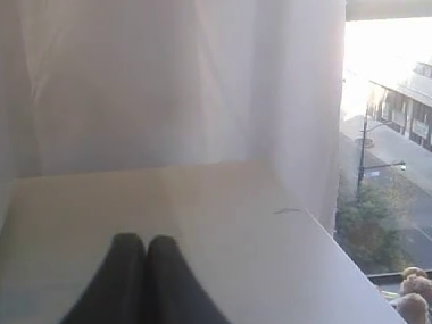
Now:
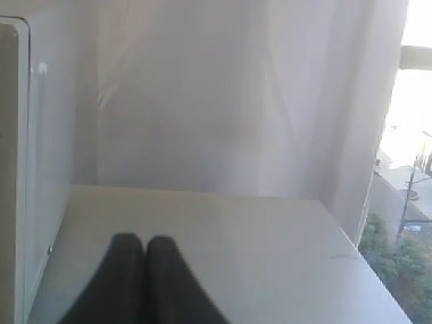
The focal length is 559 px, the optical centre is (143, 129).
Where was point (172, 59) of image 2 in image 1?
[102, 40]
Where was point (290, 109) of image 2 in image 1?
[225, 75]
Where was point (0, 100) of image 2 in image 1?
out of view
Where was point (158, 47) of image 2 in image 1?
[86, 29]
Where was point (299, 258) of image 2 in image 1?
[246, 218]
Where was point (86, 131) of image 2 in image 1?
[26, 123]
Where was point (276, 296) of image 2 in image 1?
[225, 258]
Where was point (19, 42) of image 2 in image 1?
out of view
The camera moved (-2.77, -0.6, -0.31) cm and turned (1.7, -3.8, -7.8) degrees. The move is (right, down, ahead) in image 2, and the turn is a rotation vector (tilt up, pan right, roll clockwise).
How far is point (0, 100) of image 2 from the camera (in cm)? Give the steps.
Same point in image 1: out of view, so can't triangulate
Estimated depth ≈ 33.4 cm
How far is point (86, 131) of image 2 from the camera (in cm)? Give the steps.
Same point in image 1: (26, 123)
Lens distortion: small
Corrected for the turn = (26, 123) rotated by (-1.7, 3.8, 7.8) degrees = (65, 126)
Shift in x = 65 − 86 = -21 px
Pixels from centre = 65 − 143 = -78 px
Depth = (focal length × move right − pixels from centre × move ahead) / shift = (559 × (-2.77) − (-78) × (-0.31)) / (-21) = (-1548.43 − 24.18) / (-21) = -1572.61 / (-21) = 74.9 cm
